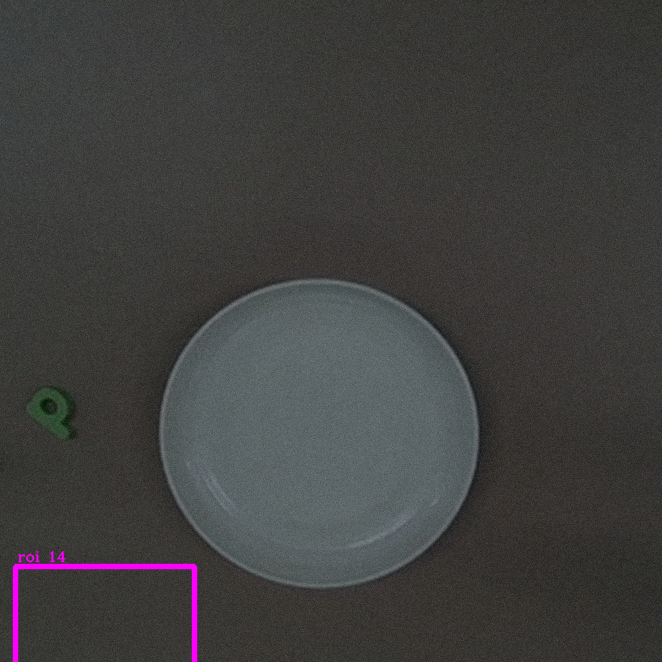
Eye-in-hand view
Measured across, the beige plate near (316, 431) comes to 19.9 centimeters.
